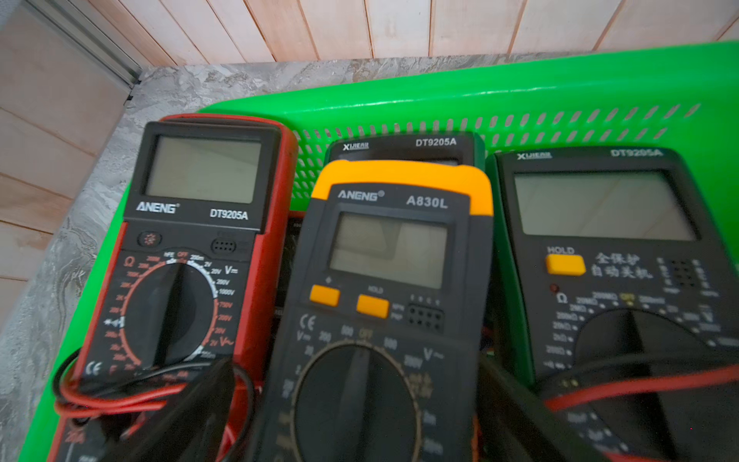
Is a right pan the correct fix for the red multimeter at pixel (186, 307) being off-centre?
No.

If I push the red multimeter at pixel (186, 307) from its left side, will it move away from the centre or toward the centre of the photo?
Toward the centre.

